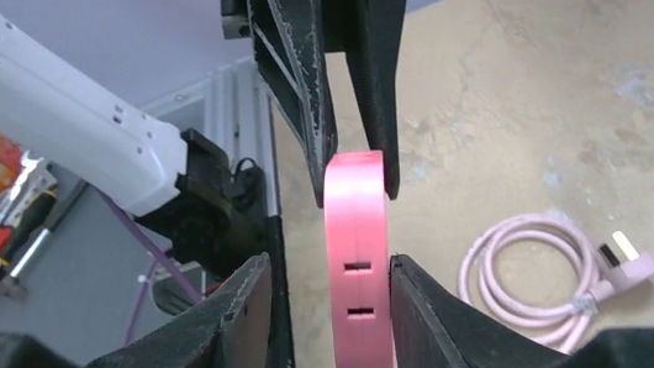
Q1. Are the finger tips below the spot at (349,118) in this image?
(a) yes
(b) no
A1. a

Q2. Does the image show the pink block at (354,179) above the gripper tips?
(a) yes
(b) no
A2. a

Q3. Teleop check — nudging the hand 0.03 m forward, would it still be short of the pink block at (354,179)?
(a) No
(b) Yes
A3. a

